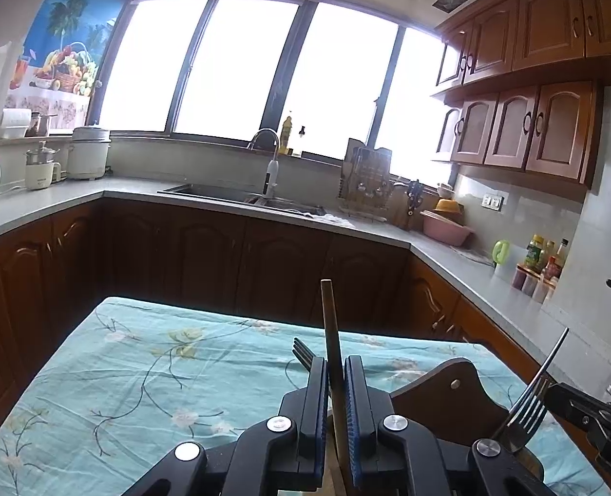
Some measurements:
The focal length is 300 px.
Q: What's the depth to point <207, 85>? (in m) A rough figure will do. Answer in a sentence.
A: It's about 1.7 meters away.
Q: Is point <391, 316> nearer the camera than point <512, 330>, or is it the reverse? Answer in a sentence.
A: I'd say point <512, 330>.
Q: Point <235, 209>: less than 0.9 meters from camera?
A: No.
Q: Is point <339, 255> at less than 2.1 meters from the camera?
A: Yes.
